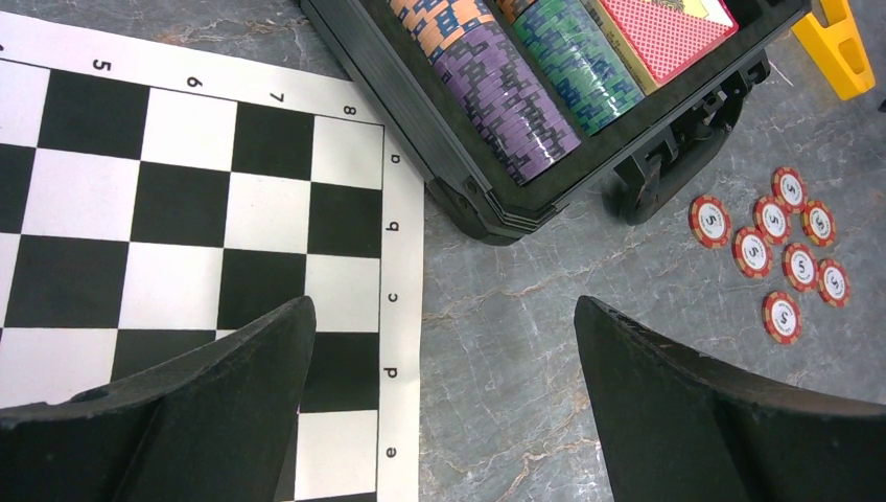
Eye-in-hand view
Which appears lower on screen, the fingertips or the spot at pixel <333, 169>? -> The fingertips.
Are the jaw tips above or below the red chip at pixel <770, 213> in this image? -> Below.
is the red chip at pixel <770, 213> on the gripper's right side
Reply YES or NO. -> YES.
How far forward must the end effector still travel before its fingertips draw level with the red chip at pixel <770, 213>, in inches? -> About 6.6 inches.
